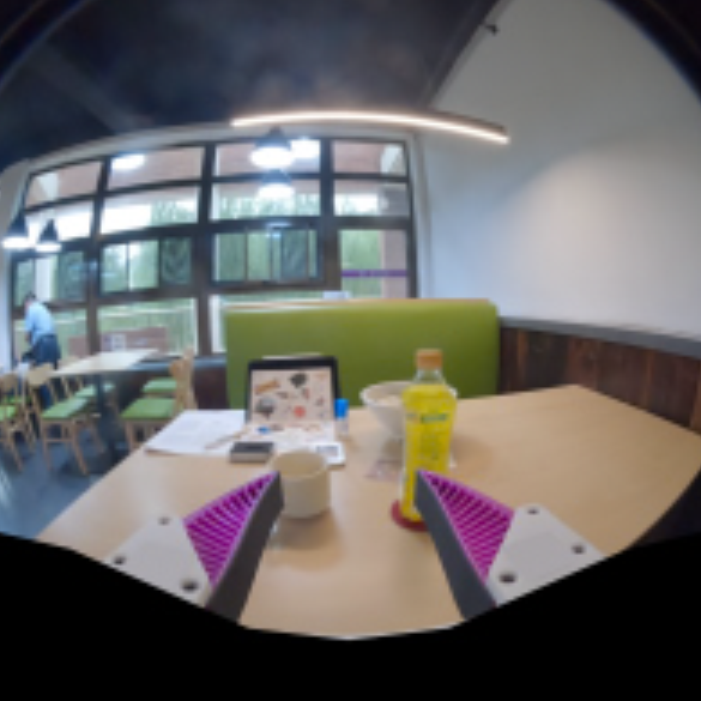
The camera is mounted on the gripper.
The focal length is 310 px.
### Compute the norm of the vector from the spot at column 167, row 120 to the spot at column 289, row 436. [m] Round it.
approx. 3.4 m

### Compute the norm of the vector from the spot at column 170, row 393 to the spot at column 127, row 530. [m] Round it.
approx. 2.2 m

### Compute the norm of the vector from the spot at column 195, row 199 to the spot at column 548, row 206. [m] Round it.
approx. 3.1 m

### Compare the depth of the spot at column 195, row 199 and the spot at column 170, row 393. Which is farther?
the spot at column 195, row 199

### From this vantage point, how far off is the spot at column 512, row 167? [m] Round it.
approx. 1.4 m

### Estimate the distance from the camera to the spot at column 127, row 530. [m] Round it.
approx. 0.3 m

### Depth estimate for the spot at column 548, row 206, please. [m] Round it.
approx. 1.2 m

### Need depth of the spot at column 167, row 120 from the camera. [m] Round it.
approx. 2.1 m

